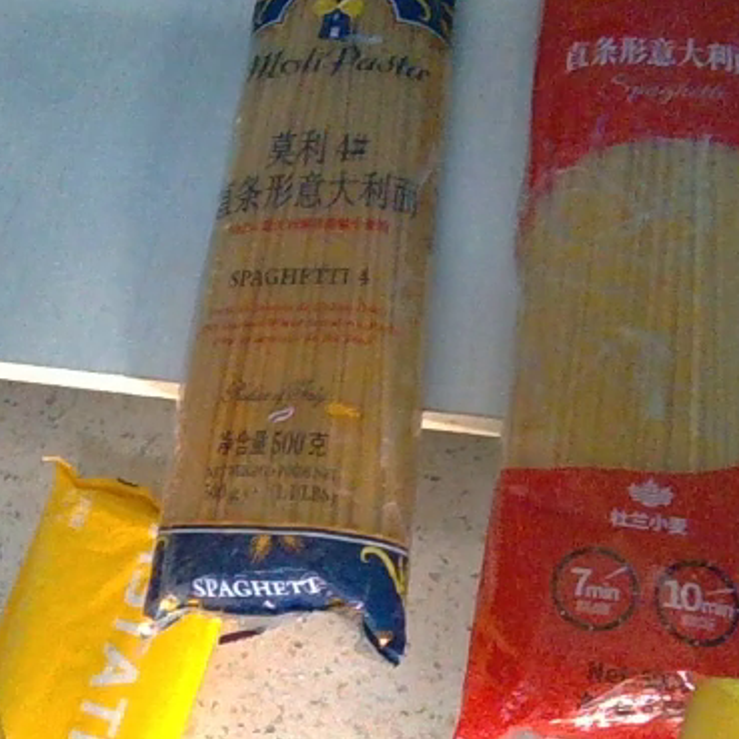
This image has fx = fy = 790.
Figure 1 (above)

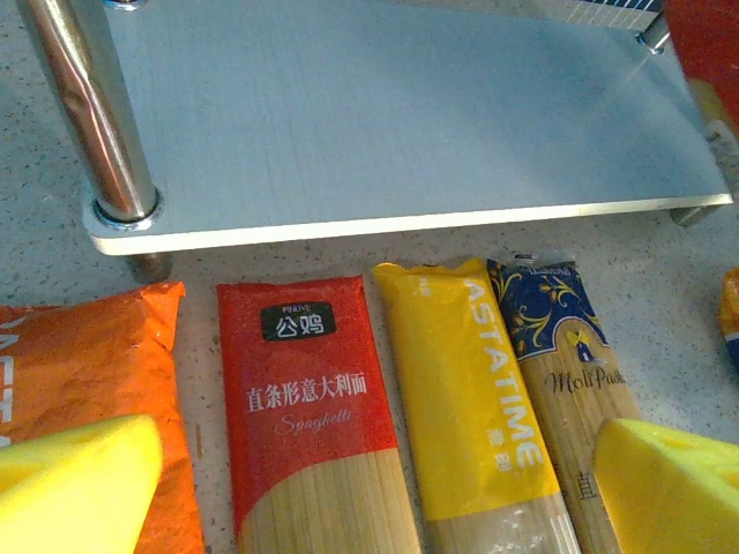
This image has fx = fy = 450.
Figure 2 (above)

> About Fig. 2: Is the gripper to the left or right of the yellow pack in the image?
left
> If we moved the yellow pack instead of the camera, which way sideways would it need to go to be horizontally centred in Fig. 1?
right
